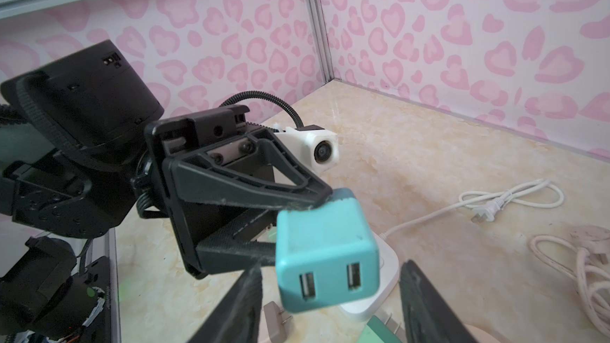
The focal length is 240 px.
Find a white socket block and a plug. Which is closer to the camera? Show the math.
White socket block: pixel (387, 269), depth ≈ 30.7 cm
Plug: pixel (326, 255), depth ≈ 9.1 cm
Depths: 9.1 < 30.7
Closer: plug
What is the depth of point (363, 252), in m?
0.092
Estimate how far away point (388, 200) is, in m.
0.422
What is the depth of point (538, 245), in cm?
31.7
